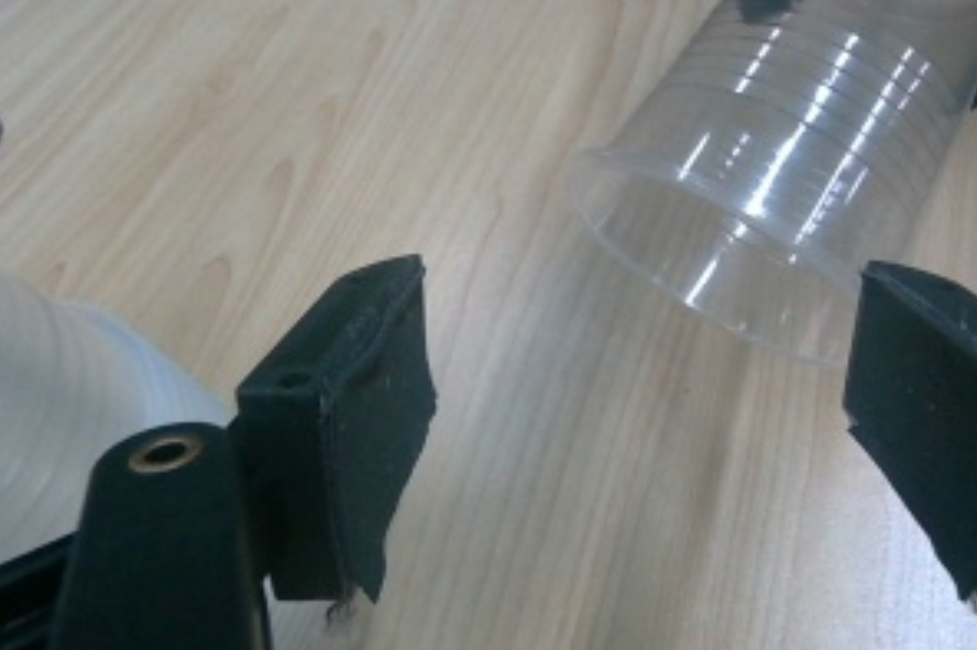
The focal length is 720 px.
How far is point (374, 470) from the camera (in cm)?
8.3
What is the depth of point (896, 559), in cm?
18.1
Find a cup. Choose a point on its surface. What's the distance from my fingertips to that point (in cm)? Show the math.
Where the fingertips would meet: at (635, 335), depth ≈ 11.4 cm
Cup: at (757, 186), depth ≈ 12.2 cm
Ahead = object depth − fingertip depth = 12.2 − 11.4 = 0.8 cm
Right of the fingertips ≈ 2.1 cm
Down from the fingertips ≈ -2.5 cm
Distance = √(ahead² + right² + down²) = √(0.8² + 2.1² + (-2.5)²) = 3.4 cm
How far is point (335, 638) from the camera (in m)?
0.184
